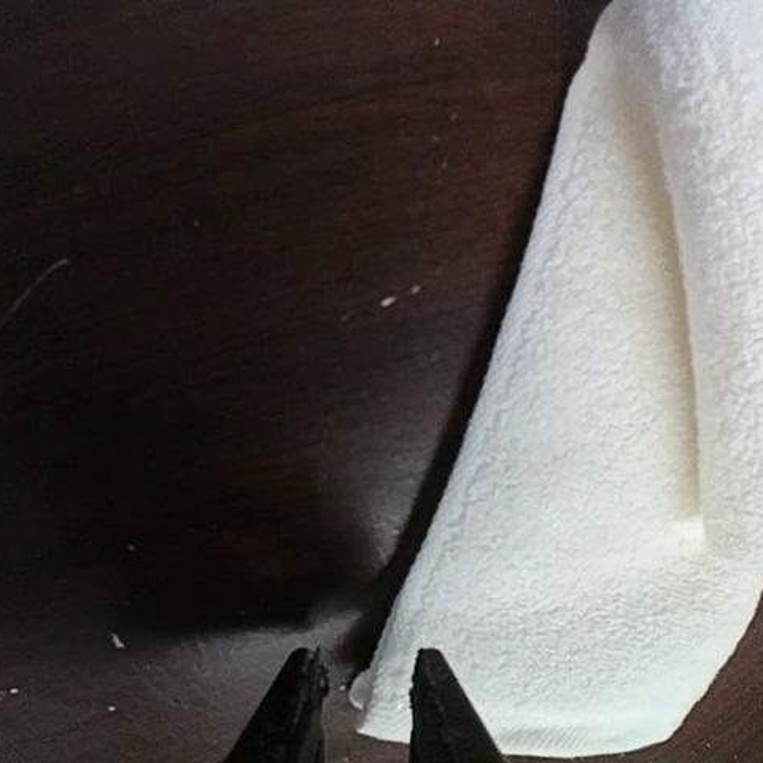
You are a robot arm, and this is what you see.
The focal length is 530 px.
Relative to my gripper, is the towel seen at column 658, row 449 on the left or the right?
right

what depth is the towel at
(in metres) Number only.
0.110

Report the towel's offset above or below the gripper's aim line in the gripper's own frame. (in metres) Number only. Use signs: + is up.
0.031

